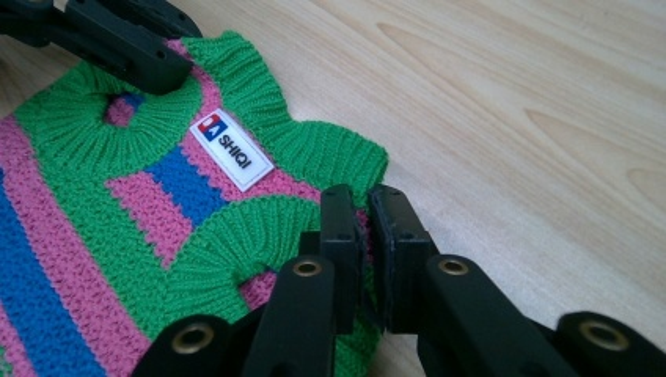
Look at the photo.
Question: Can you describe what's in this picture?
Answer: Black robotic grippers are at a green, pink and blue striped knitted item with a SHIQI label, lying on a light wood-grain surface.

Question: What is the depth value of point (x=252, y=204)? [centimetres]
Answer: 9.7

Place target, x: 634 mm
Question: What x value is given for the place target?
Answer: 634 mm

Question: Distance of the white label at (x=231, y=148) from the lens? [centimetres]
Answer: 12.1

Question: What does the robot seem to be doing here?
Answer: It seems to be handling a knitted item, perhaps to fold or straighten it.

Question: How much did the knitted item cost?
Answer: The photo can't tell me that.

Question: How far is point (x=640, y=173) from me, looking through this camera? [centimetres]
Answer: 12.1

